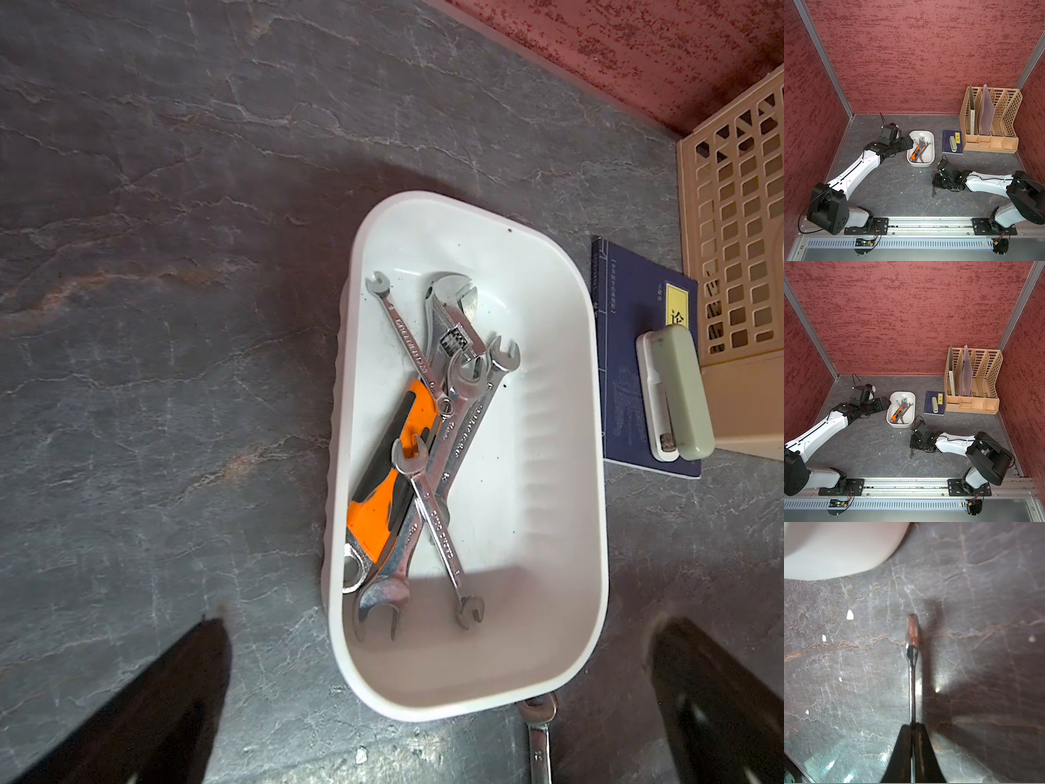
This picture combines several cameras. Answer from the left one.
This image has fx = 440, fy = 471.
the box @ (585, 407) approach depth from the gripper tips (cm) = 18.6
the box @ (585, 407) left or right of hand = right
